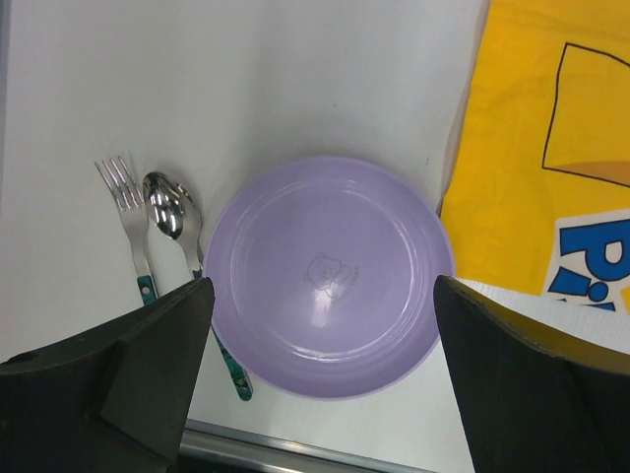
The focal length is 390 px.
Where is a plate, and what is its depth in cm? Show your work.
Pixel: (327, 255)
Endpoints: (297, 394), (355, 159)
Apparent span = √((355 - 297)² + (394 - 159)²) = 242 px
Real span ≈ 20.2 cm
Distance = focal length · real span / apparent span = 390 · 20.2 / 242 = 32.6 cm
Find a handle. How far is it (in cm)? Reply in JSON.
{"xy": [145, 281], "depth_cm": 32.8}
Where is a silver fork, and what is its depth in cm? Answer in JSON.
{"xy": [116, 176], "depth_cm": 32.2}
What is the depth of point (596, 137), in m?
0.296
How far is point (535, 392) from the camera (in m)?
0.077
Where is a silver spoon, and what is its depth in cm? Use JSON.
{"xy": [173, 211], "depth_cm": 30.9}
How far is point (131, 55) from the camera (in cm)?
30.7
